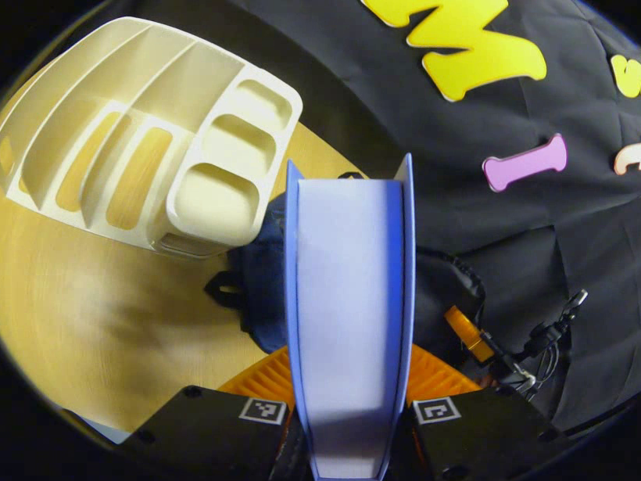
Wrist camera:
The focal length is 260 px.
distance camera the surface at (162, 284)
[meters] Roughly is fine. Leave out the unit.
0.27

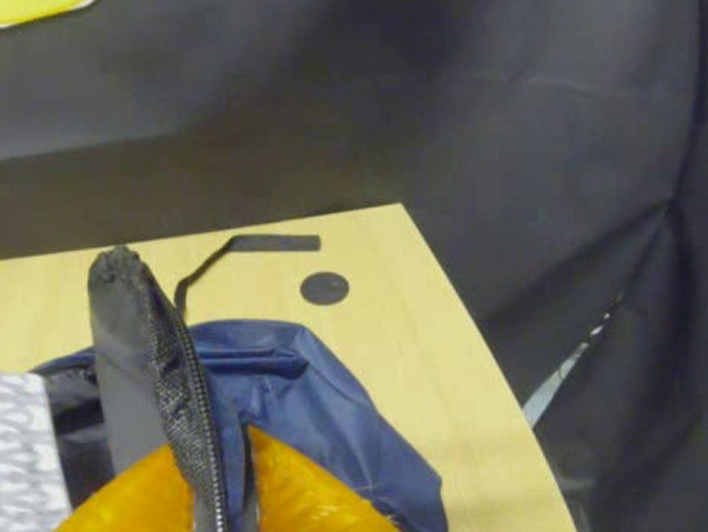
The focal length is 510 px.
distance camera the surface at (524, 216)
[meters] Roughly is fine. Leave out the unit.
0.72

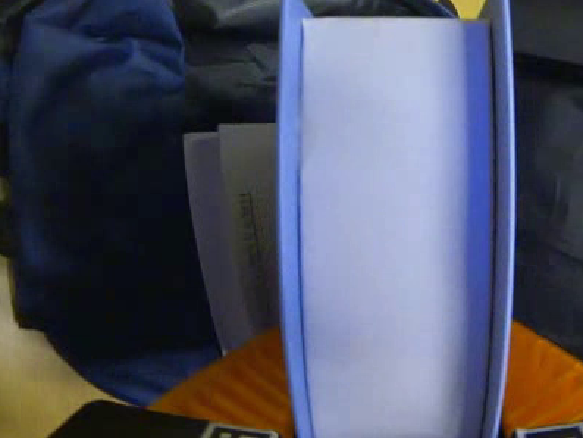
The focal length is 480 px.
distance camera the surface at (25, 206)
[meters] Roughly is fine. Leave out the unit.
0.17

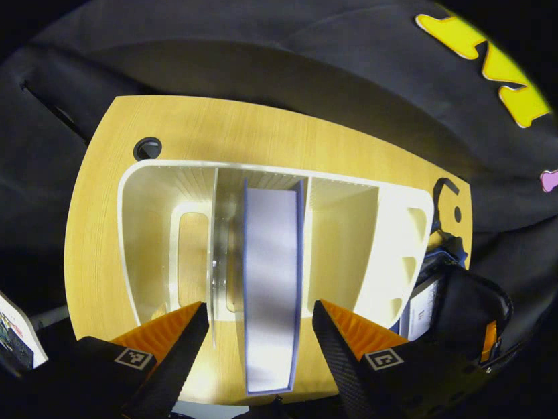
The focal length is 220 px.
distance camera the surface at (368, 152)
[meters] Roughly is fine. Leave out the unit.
0.44

